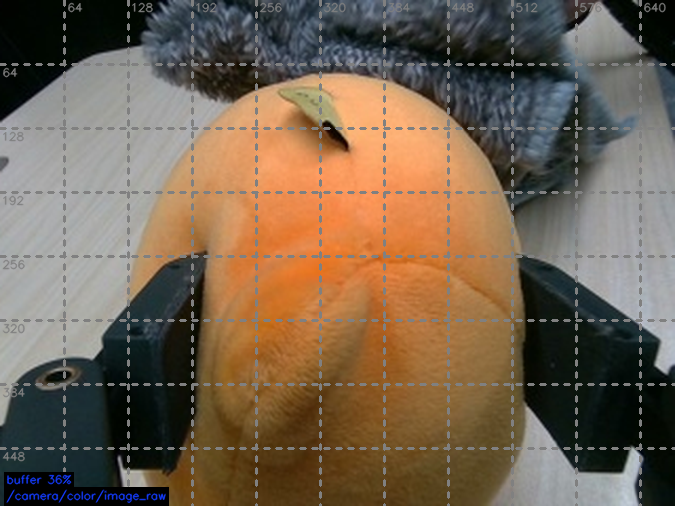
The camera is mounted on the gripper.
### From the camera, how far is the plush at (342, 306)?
7 centimetres

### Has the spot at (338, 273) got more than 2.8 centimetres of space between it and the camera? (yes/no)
yes

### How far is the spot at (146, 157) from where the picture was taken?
34 centimetres

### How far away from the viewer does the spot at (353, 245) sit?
7 centimetres

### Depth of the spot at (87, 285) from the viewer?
25 centimetres

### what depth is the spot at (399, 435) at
7 centimetres

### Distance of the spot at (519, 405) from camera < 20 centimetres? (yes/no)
yes

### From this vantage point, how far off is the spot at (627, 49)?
29 centimetres

